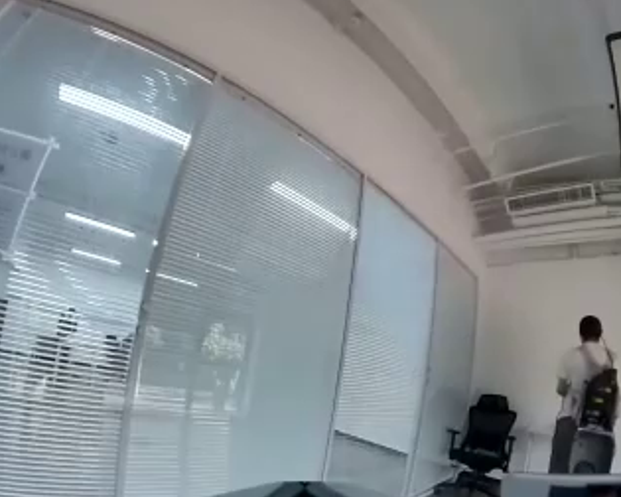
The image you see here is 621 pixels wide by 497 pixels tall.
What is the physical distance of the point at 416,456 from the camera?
82.21 inches

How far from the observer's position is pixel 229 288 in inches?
52.77

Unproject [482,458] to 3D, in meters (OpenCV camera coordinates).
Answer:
(1.770, 1.973, 2.231)

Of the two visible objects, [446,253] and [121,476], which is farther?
[446,253]

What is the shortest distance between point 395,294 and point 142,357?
5.714ft

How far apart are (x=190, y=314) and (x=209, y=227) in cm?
40.7

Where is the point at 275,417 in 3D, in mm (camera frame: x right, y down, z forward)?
(-180, 844, 1326)

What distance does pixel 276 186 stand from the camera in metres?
1.646

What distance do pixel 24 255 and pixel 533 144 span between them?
12.933ft

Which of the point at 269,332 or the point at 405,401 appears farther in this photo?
the point at 405,401

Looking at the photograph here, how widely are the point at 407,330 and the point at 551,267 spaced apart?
2347 millimetres

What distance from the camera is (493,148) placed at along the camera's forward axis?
299.5cm

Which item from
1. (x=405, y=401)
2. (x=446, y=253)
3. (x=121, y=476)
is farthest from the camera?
(x=446, y=253)

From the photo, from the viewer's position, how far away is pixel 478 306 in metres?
3.295

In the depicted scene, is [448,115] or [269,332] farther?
[448,115]

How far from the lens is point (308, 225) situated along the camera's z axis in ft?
5.701

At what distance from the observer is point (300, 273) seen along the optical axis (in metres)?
1.627

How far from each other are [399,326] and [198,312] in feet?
4.986

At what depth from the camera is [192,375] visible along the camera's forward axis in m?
1.128

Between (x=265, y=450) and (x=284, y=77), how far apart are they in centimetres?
216.9

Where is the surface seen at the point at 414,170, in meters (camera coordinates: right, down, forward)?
(0.930, -0.725, 2.693)

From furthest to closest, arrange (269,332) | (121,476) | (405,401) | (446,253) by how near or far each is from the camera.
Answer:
(446,253)
(405,401)
(269,332)
(121,476)

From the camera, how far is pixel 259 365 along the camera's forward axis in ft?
4.407
